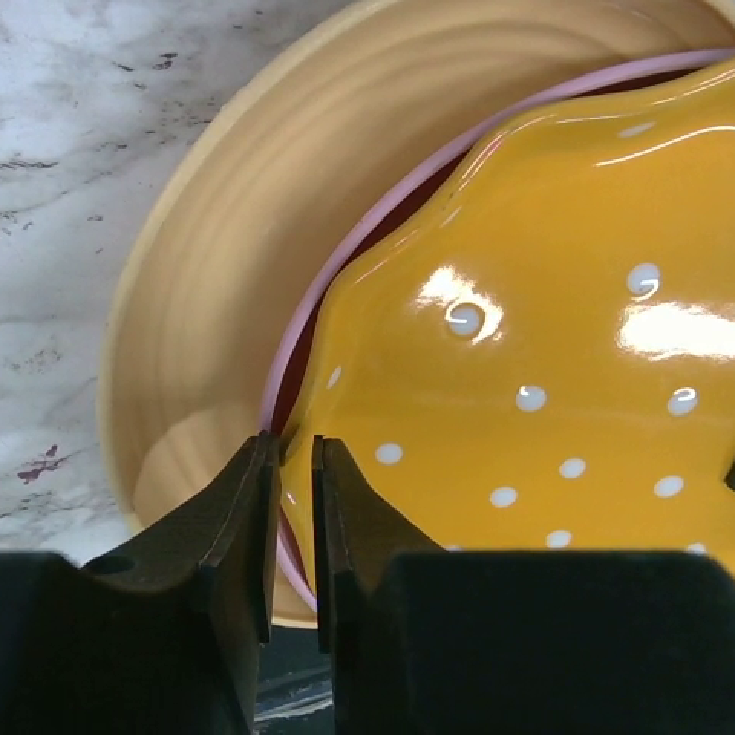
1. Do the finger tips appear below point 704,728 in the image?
No.
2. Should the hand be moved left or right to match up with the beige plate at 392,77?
Right.
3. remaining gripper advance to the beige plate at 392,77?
5.3 cm.
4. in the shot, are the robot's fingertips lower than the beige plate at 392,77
Yes.
